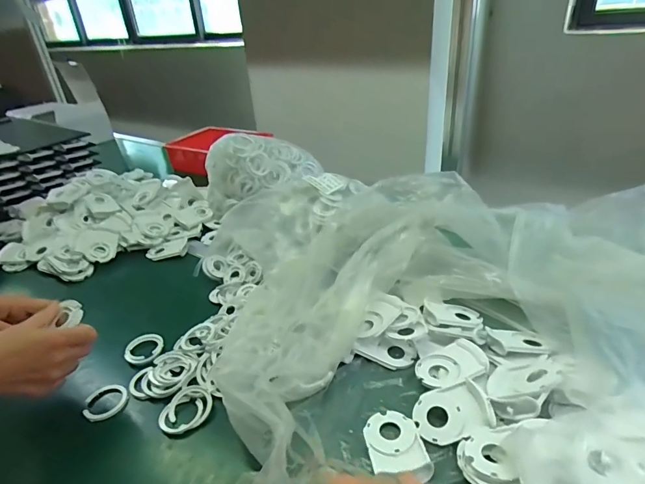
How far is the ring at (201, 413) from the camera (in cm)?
48.8
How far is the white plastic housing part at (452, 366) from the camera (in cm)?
50.4
